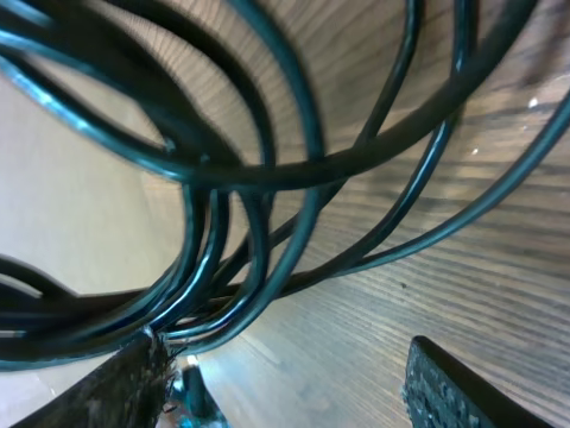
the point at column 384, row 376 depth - 7.0 inches
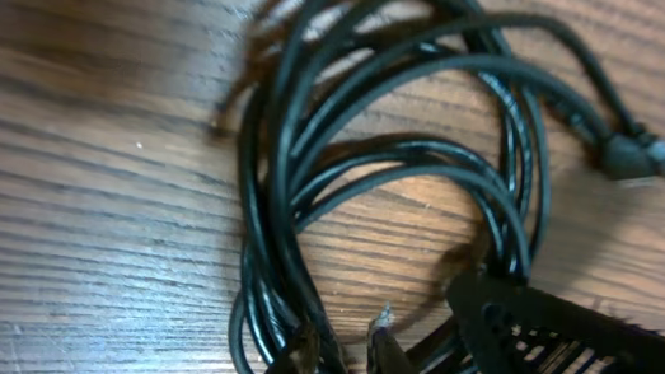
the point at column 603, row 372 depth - 4.8 inches
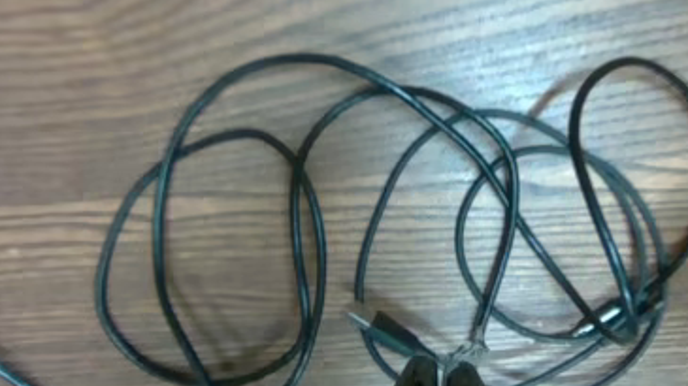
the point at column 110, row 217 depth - 13.2 inches
